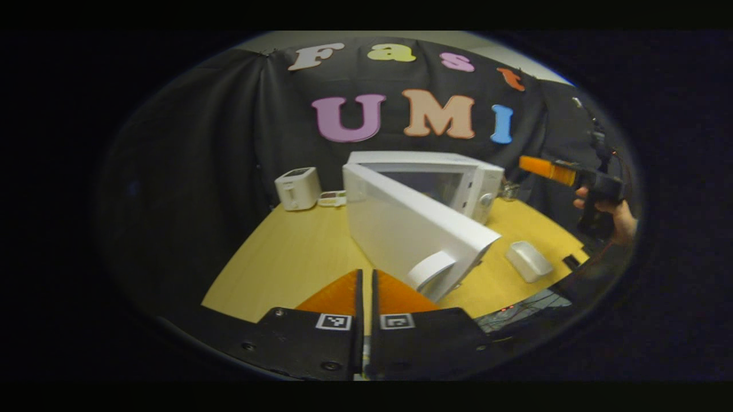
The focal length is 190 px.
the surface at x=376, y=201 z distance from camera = 27 centimeters
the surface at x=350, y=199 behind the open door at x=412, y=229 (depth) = 20 centimeters
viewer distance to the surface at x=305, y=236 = 51 centimeters
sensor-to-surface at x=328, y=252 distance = 44 centimeters
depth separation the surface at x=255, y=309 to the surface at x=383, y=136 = 47 centimeters
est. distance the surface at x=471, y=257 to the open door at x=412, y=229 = 8 centimeters
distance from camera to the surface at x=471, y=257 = 12 centimeters
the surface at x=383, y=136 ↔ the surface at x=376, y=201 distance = 57 centimeters
